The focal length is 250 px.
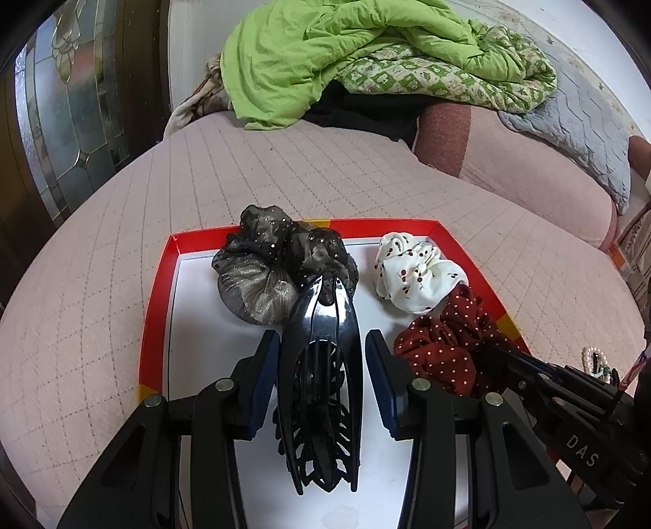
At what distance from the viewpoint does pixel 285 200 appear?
0.280 m

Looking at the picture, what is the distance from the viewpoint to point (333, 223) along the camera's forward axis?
8.43 inches

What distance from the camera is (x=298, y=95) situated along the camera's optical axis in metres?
0.393

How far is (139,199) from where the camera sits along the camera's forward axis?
0.844 feet

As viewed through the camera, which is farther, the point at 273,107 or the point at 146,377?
the point at 273,107

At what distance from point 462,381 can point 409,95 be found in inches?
21.38

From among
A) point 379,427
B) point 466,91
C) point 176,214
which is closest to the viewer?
point 379,427

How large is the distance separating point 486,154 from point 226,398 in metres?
0.601

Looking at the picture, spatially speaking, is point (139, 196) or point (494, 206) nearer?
point (139, 196)

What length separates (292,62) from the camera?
1.128 feet

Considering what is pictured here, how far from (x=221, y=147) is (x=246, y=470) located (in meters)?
0.431

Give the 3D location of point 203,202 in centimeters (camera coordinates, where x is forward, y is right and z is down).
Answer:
(26.1, -14.2, -8.1)

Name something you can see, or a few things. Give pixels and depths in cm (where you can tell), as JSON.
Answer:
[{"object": "glass-panelled wooden door", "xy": [61, 122]}, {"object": "red-rimmed tray", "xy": [155, 309], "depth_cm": 13.8}, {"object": "white cherry-print scrunchie", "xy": [415, 273], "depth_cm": 16.5}, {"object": "green quilt", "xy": [326, 53]}, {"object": "dark red polka-dot scrunchie", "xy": [440, 346], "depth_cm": 13.7}, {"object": "sheer grey-black scrunchie", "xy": [277, 265], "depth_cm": 15.0}]

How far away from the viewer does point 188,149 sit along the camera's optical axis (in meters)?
0.355

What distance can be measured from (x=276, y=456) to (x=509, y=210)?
0.538 meters

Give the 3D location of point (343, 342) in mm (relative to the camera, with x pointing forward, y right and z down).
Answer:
(104, 8, 31)

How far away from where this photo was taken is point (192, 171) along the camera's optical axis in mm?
309

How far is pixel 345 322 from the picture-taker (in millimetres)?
109
